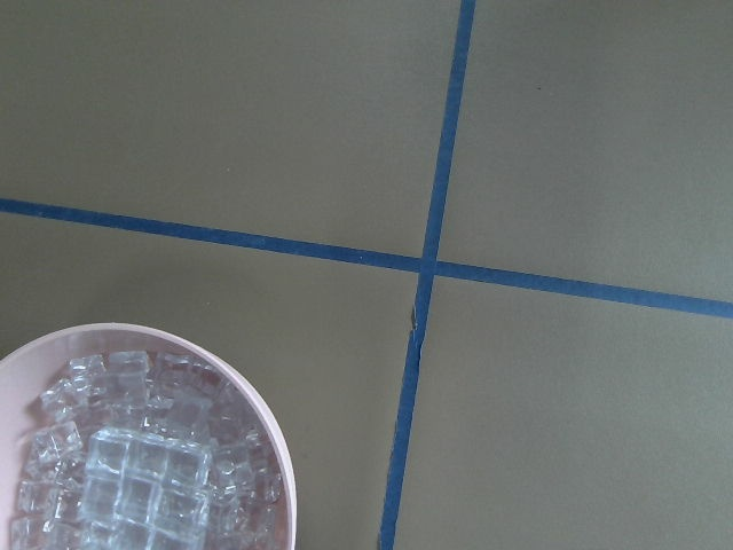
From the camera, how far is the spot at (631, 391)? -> 13.6 inches
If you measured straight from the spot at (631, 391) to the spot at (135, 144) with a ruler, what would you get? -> 15.3 inches
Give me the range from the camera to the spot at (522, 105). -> 14.6 inches
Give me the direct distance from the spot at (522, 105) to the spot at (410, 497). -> 10.9 inches
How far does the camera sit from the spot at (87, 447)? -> 12.8 inches
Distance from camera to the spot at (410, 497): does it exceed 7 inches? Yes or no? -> Yes
